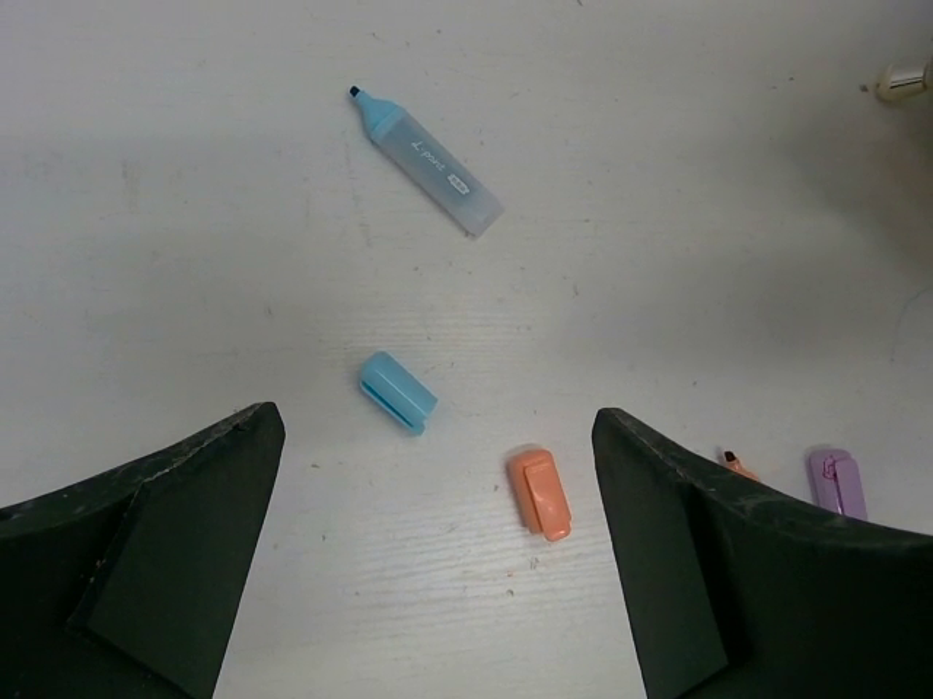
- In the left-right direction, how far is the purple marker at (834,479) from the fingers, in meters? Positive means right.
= +0.226
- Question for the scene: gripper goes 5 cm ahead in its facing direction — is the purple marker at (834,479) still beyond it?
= yep
